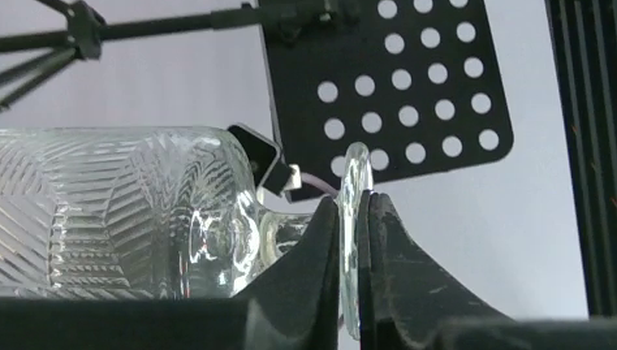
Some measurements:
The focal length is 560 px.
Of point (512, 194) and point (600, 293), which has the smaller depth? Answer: Point (512, 194)
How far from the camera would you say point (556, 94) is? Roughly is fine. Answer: 91 cm
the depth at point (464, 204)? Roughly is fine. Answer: 92 cm
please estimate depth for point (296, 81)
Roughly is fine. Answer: 64 cm
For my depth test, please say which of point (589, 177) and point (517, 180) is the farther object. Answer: Point (589, 177)
